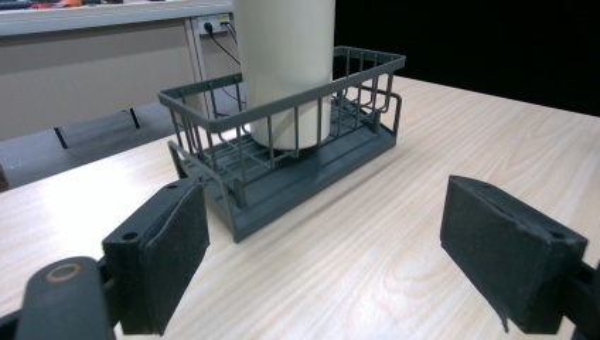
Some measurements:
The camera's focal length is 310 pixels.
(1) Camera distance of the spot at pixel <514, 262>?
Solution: 6.9 centimetres
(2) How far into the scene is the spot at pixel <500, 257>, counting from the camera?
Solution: 7.4 centimetres
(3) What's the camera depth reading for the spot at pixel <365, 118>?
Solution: 36.0 centimetres
